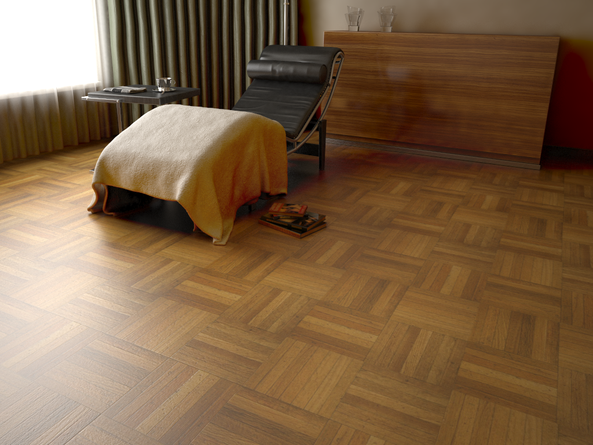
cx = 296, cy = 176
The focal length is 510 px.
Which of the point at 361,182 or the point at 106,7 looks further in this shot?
the point at 106,7

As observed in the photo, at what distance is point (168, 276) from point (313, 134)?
2747 mm

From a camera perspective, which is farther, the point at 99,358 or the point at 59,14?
the point at 59,14

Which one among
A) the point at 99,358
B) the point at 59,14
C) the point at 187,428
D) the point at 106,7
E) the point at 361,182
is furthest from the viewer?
the point at 106,7

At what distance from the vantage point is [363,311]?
179 centimetres

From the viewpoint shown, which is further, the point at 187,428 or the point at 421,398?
the point at 421,398

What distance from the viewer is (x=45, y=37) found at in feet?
11.6

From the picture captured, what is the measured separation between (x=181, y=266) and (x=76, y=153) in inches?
83.6

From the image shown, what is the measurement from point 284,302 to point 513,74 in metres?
2.52

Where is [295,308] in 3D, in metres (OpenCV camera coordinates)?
(-0.01, 0.46, 1.80)

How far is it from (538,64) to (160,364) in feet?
10.0

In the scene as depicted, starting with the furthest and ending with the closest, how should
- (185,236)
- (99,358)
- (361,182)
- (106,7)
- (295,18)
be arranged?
(295,18) > (106,7) > (361,182) > (185,236) > (99,358)

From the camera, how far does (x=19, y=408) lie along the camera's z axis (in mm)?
1320

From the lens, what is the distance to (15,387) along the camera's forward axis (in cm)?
140

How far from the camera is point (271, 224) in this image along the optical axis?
8.16 feet

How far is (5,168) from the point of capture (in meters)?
3.40

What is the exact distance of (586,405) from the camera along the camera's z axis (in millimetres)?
1365

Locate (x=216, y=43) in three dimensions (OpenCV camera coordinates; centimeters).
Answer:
(-67, -111, 425)

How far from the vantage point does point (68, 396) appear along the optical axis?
136 centimetres

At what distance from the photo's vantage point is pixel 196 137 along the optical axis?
2433mm

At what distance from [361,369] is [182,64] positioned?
324 centimetres

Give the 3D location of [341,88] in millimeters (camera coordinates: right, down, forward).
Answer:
(358, -698, 4085)

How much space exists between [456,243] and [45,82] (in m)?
2.93
